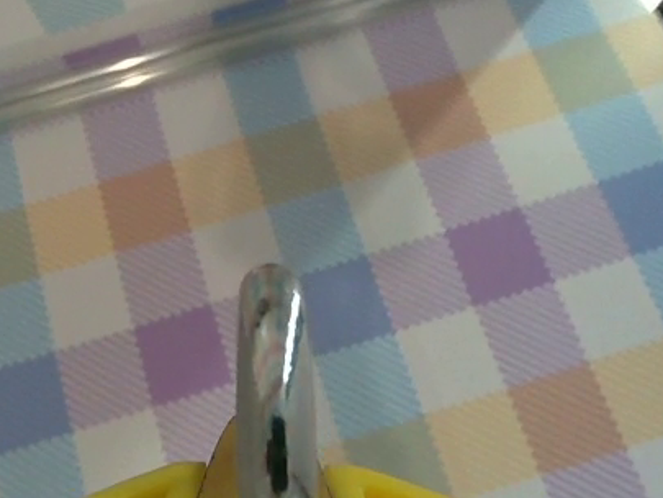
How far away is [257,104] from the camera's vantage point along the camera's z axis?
2.479 ft

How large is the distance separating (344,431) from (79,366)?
0.29 meters

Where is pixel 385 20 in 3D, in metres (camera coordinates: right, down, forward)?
(0.064, -0.277, 0.793)

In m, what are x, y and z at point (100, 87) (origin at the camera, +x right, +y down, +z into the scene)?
(-0.270, -0.189, 0.731)

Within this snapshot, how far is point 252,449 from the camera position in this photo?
2.62 inches

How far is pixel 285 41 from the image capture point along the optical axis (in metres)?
0.77

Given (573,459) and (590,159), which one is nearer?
(573,459)

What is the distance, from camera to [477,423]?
0.66 m

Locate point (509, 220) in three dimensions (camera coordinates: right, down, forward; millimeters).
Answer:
(192, -31, 725)

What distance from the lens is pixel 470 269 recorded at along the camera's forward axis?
70.8cm

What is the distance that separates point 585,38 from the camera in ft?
2.60

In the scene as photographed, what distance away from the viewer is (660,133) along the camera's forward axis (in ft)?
2.49

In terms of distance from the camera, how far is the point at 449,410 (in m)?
0.67

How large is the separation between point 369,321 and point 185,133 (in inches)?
11.92

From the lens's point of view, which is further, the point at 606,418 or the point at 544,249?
the point at 544,249

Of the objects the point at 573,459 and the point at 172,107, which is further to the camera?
the point at 172,107

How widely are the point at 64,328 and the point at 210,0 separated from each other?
395 millimetres

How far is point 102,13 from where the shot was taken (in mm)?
660

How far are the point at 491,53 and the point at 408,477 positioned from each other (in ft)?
1.61

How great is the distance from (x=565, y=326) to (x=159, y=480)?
0.66m
